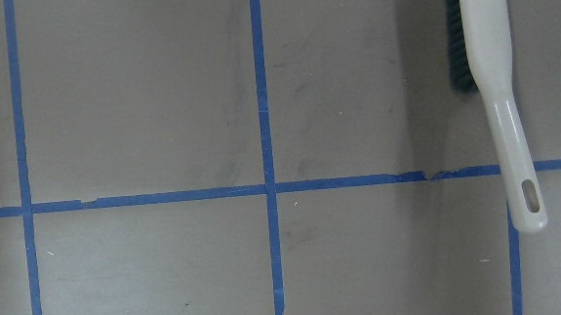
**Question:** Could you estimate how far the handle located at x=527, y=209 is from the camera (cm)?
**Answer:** about 36.1 cm

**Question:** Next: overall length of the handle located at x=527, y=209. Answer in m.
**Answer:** about 0.119 m

